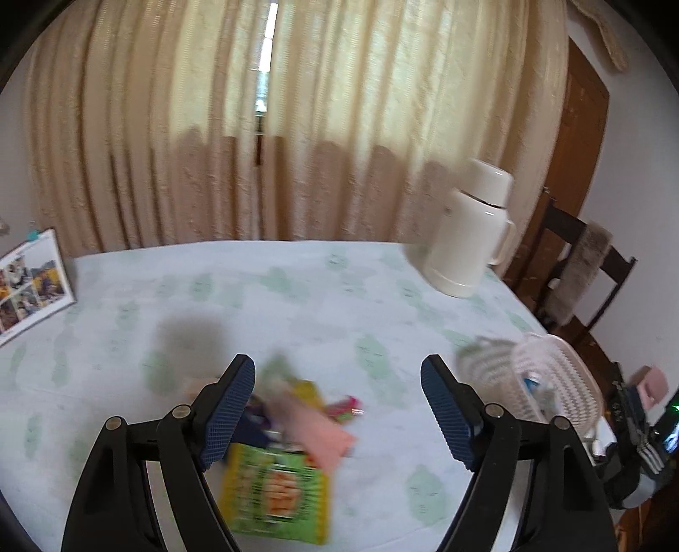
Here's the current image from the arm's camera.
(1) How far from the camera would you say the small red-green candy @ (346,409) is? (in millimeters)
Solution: Around 260 millimeters.
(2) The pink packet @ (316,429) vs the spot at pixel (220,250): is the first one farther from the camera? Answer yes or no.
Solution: No.
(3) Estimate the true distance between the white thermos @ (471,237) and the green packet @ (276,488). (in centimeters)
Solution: Roughly 43.6 centimeters.
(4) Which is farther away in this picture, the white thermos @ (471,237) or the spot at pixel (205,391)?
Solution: My answer is the white thermos @ (471,237).
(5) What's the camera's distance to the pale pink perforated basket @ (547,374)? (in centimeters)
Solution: Around 29.7 centimeters.
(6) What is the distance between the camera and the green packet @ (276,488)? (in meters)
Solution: Roughly 0.165 meters.
